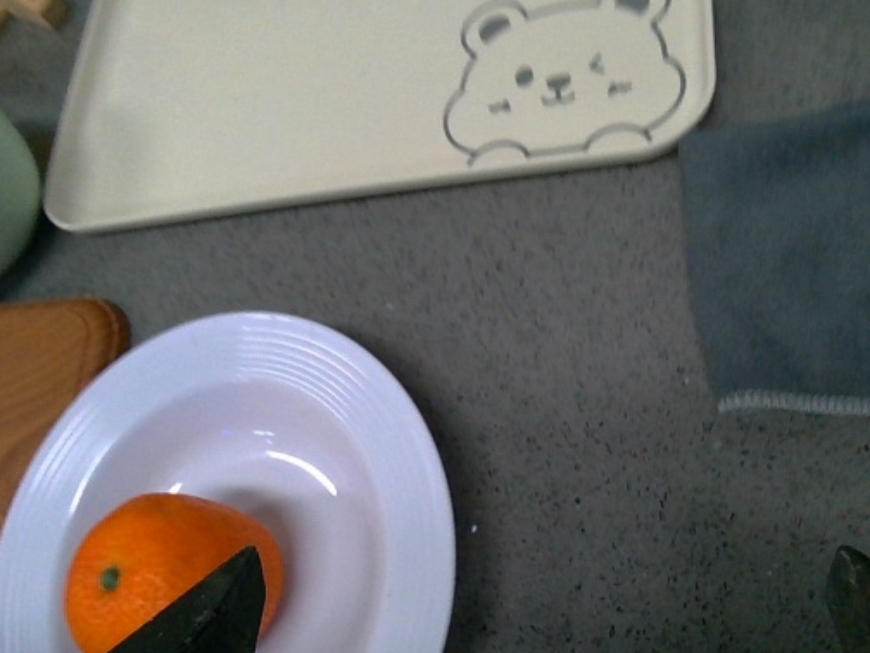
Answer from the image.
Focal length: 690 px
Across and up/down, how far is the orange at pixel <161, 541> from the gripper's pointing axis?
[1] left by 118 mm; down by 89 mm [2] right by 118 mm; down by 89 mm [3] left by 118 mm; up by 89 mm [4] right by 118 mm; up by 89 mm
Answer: 1
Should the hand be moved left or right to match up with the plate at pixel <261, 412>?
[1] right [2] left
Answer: 2
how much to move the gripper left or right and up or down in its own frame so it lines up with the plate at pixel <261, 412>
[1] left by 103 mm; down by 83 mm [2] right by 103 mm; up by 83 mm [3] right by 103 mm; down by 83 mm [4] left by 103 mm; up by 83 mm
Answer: 1
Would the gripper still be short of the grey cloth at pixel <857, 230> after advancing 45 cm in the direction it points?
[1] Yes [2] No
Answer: 2
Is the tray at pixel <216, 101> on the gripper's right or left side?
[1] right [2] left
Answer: 2
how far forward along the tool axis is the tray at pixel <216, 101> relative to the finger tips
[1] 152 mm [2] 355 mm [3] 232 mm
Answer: 2
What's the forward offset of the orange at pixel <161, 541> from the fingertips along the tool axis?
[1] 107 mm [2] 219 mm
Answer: 1
